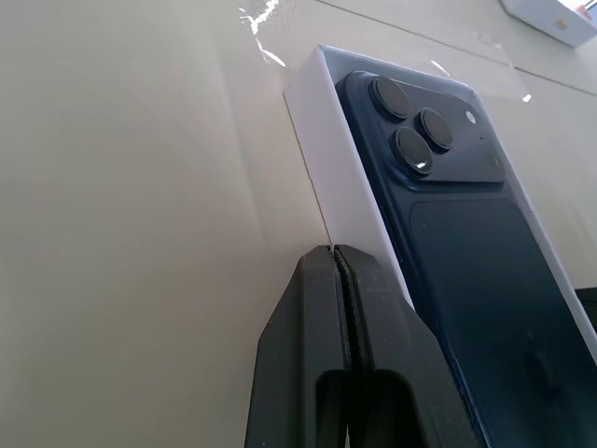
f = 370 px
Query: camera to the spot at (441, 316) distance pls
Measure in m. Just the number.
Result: 0.091
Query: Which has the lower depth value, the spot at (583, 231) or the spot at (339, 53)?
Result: spot at (339, 53)
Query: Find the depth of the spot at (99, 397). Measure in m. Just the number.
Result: 0.070
